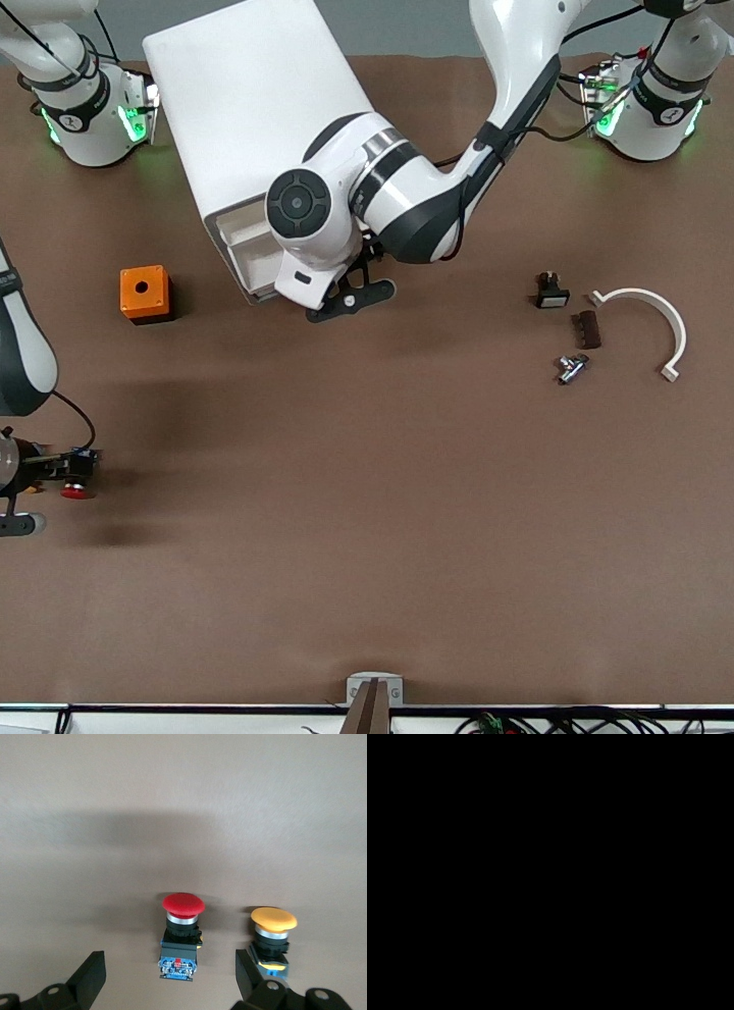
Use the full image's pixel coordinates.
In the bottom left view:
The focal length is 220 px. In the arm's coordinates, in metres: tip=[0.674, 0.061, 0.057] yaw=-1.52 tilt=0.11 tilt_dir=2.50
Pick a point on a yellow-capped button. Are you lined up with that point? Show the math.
Yellow-capped button: at (274, 919)
Spot straight below the gripper: (175, 930)
Gap right in the image ≈ 0.087 m
Gap up in the image ≈ 0.011 m
Image right, in the arm's axes = (cos(yaw), sin(yaw)) = (cos(-1.52), sin(-1.52)) = (0.051, -0.999)
Image up, in the arm's axes = (-sin(yaw), cos(yaw)) = (0.999, 0.051)
Move = gap right × image right + gap up × image up = 0.087 × (0.051, -0.999) + 0.011 × (0.999, 0.051) = (0.015, -0.086) m
New position = tip + move = (0.674, 0.061) + (0.015, -0.086) = (0.689, -0.025) m
Distance to move = √(0.015² + (-0.086)²) = 0.087 m
Lined up (within 0.02 m)? 0.087 ≥ 0.02, so no
